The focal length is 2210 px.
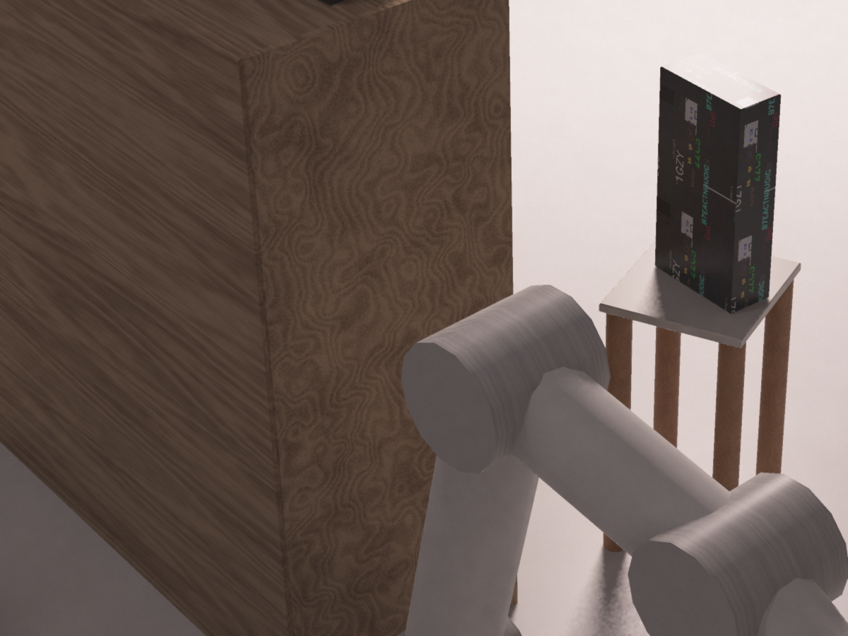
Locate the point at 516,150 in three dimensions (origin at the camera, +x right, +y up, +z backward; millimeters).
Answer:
(101, 184, -2423)

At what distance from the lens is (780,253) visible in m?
2.22

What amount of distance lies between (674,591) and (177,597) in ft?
2.07

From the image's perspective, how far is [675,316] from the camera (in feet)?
5.55

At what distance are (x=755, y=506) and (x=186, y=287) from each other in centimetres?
47.8

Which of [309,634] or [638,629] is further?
[638,629]

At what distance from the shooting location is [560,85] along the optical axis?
2.55 m

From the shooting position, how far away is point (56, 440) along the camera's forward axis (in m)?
1.88

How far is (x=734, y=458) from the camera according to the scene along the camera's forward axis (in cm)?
173.0

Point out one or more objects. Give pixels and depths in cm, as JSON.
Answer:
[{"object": "box", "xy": [716, 181], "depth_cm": 164.8}]

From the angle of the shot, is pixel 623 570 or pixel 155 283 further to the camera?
pixel 623 570

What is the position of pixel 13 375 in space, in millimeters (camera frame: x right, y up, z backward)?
(-354, -50, -1908)

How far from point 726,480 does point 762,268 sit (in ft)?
0.57

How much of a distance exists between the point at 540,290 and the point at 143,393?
444mm

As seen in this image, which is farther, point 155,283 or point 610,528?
point 155,283

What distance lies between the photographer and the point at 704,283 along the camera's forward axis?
67.07 inches

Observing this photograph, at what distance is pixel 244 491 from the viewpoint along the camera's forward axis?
160.5cm

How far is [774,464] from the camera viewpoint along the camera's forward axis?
184.0 centimetres
